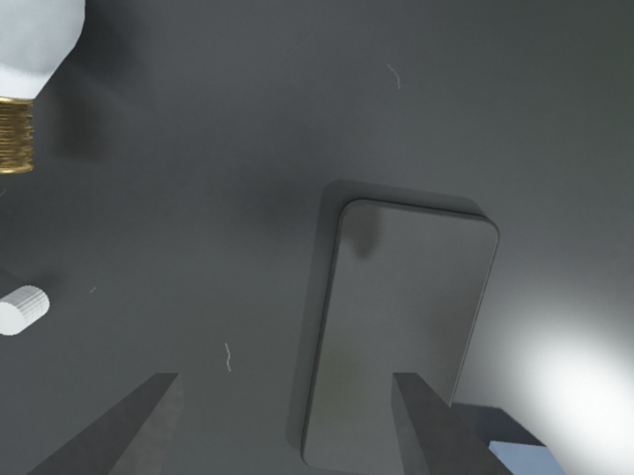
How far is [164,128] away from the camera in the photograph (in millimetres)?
172

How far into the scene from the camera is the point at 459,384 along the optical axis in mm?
207

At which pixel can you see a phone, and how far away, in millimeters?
(391, 324), 188 millimeters

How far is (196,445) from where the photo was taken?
22.0 cm

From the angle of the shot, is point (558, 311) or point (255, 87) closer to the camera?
point (255, 87)

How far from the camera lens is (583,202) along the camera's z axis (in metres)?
0.179

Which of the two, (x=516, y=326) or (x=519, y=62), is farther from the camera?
(x=516, y=326)

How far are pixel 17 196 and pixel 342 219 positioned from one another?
14.3 cm

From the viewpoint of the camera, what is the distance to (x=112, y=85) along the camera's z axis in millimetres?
167

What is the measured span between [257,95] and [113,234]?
0.090 m

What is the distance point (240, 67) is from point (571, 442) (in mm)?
244

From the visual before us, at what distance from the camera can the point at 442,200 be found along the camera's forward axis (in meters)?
0.179

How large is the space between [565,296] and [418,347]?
0.072m

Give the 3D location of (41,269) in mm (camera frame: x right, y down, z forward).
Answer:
(-127, 15, 191)

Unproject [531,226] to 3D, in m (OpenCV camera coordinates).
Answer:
(0.094, -0.005, 0.182)

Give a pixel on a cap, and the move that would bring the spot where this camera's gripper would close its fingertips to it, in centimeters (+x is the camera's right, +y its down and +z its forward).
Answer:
(22, 309), offset (-11.9, -1.4, 5.6)

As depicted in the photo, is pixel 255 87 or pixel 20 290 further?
pixel 20 290

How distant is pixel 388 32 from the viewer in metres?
0.160

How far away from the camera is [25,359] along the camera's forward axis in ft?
0.674
